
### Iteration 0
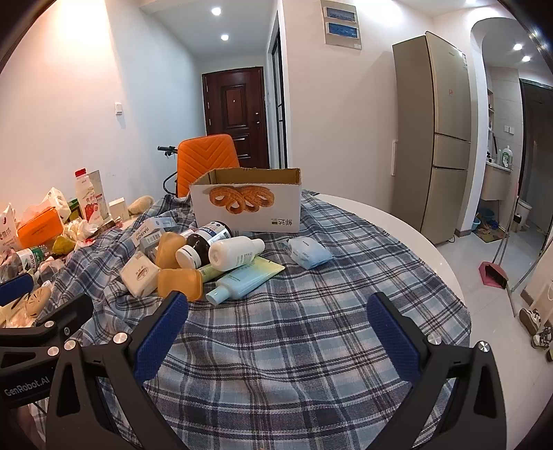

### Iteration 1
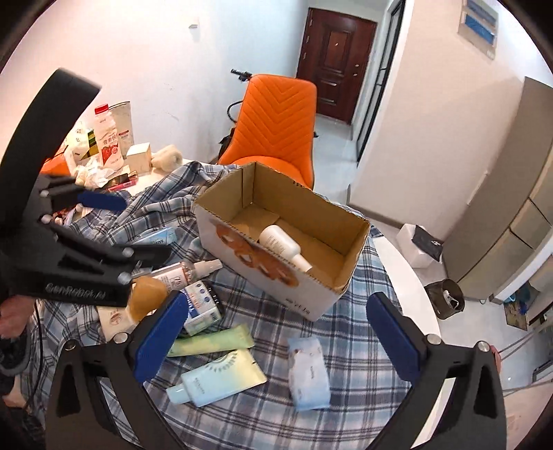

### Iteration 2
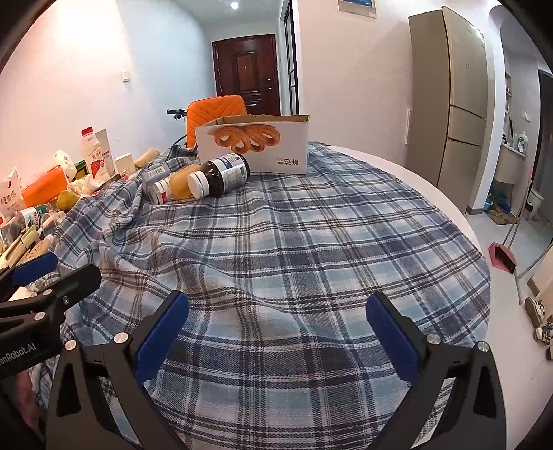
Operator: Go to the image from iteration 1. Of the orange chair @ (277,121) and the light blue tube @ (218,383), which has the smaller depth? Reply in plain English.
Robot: The light blue tube is the nearer one.
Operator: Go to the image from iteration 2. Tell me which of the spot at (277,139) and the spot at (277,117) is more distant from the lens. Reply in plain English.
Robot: The spot at (277,117), by depth.
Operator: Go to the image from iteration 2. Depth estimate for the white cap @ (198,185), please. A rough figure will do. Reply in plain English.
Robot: About 267 millimetres.
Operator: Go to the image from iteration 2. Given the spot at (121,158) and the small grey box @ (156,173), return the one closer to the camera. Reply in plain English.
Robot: I'd say the small grey box @ (156,173).
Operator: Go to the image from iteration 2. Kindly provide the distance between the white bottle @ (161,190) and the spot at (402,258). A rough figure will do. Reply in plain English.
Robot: Somewhere around 328 millimetres.
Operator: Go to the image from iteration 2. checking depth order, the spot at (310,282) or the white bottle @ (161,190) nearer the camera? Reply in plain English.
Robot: That's the spot at (310,282).
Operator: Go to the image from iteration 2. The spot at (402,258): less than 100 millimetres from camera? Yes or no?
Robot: No.
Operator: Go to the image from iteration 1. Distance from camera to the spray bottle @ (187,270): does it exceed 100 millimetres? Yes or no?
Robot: Yes.
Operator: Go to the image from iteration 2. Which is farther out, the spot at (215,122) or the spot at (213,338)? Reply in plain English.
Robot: That would be the spot at (215,122).
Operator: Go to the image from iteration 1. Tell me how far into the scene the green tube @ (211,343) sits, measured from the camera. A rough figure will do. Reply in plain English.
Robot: Roughly 212 millimetres from the viewpoint.
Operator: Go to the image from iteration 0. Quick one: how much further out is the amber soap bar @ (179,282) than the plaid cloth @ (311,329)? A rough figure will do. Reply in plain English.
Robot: Something like 35 millimetres.
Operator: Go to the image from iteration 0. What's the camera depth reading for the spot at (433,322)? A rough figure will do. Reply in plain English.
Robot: Estimated at 179 millimetres.
